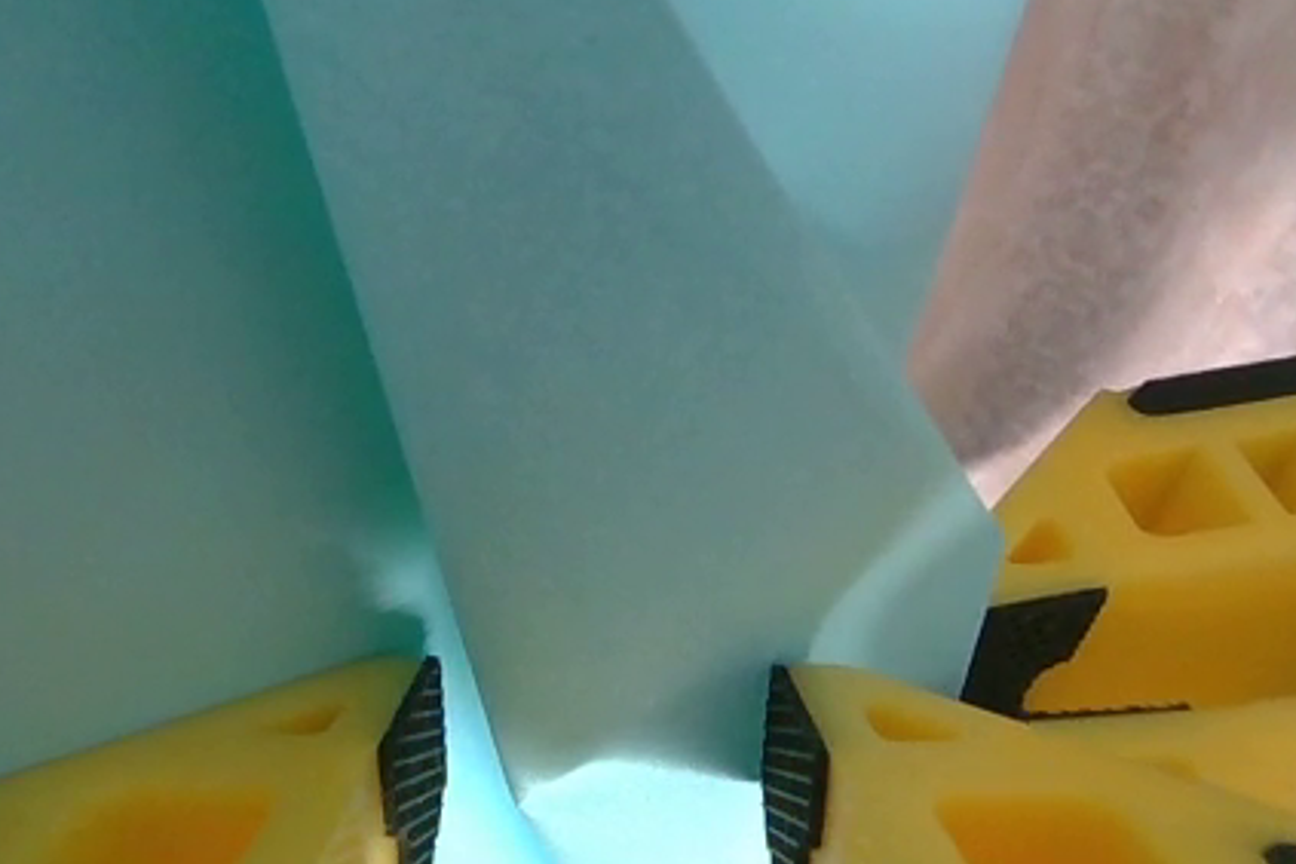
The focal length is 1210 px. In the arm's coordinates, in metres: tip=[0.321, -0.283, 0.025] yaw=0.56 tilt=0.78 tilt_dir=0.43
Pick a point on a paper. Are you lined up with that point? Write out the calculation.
Paper: pixel (556, 301)
Where the gripper would land if lowered vertically: (602, 719)
Offset right in the picture ~ -0.005 m
Offset up in the picture ~ 0.041 m
Picture right, in the arm's axes = (cos(yaw), sin(yaw)) = (cos(0.56), sin(0.56)) = (0.847, 0.531)
Picture up, in the arm's axes = (-sin(yaw), cos(yaw)) = (-0.531, 0.847)
Move = offset right * picture right + offset up * picture up = -0.005 * (0.847, 0.531) + 0.041 * (-0.531, 0.847) = (-0.026, 0.032) m
Goal = tip + move = (0.321, -0.283) + (-0.026, 0.032) = (0.295, -0.251) m
Distance to move = sqrt((-0.026)**2 + 0.032**2) = 0.041 m
Lined up (within 0.02 m)? 0.041 >= 0.02, so no
